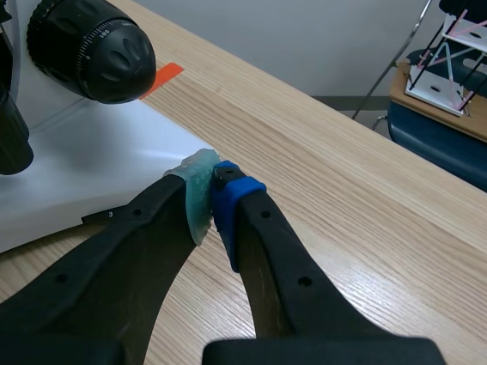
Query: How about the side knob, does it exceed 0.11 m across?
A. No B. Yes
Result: A.
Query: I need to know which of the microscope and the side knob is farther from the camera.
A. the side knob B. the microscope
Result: B.
